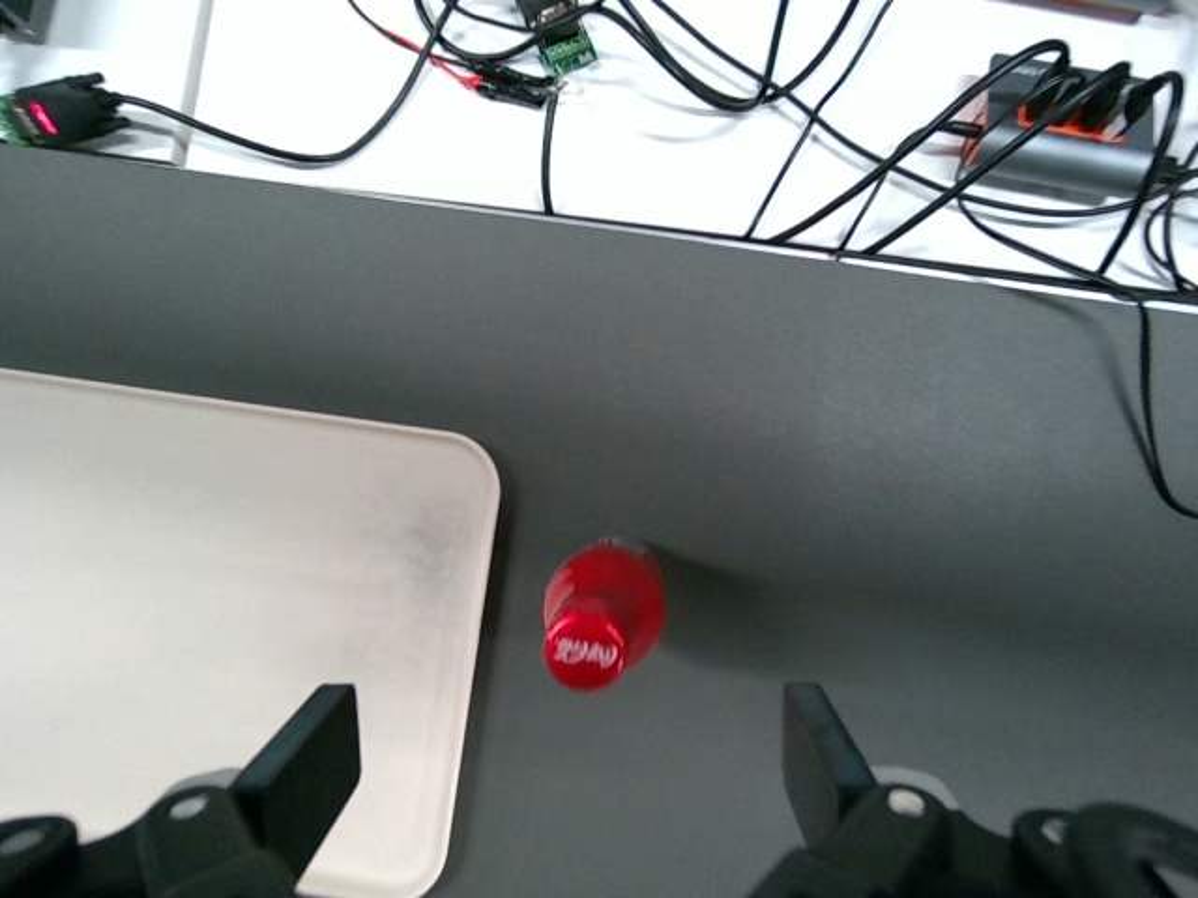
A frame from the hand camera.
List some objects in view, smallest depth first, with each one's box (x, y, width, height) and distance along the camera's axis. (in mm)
1. red bottle: [543, 539, 122, 151]; 237 mm
2. white plastic tray: [0, 370, 500, 528]; 422 mm
3. green circuit board: [541, 24, 56, 53]; 434 mm

